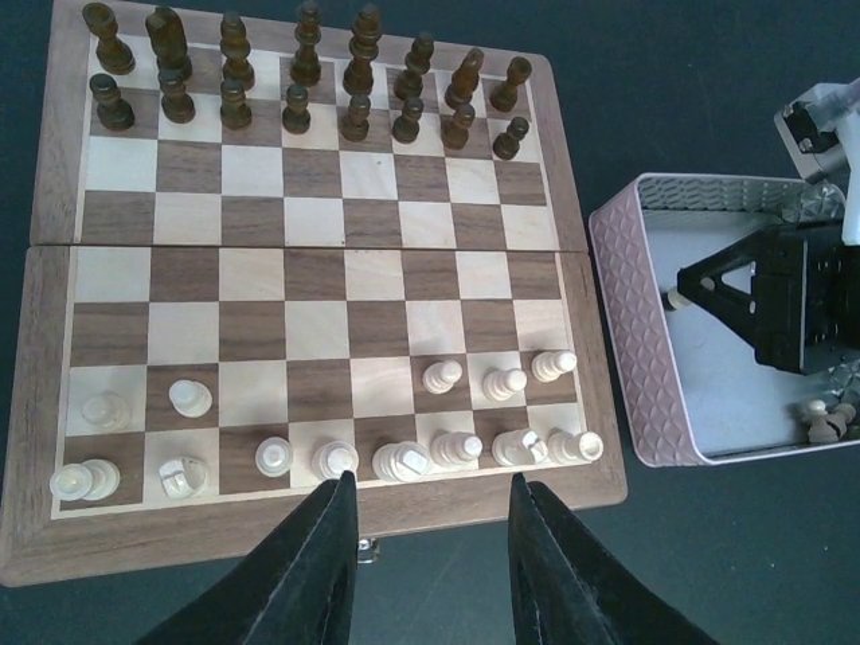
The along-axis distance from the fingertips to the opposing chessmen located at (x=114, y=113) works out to 19.7 centimetres.
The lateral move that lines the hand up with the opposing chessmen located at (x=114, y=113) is 15.7 centimetres left.
